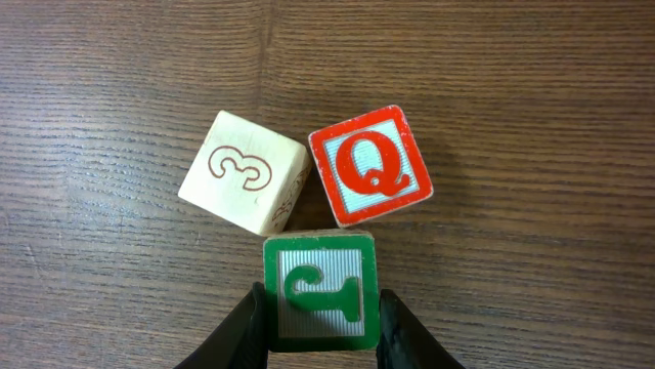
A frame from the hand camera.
### If you convert top-origin pixel y to y-up coordinates using y' = height - y, which has the smaller y', the plain pale block at <251, 167> or the green-marked block at <319, 261>?
1) the green-marked block 2) the plain pale block
1

### Is the plain pale block at <251, 167> the wrong answer to 'which is more to the right in this image, the plain pale block at <251, 167> or the red-lettered block at <364, 149>?'
1) yes 2) no
1

### An arrow drawn on the photo from the red-lettered block at <364, 149> to the plain pale block at <251, 167> points which way horizontally, left or right?
1) right 2) left
2

### With y measured upward from the image's bottom edge, is the y of the red-lettered block at <364, 149> greater than the y of the green-marked block at <319, 261>?
1) yes 2) no
1

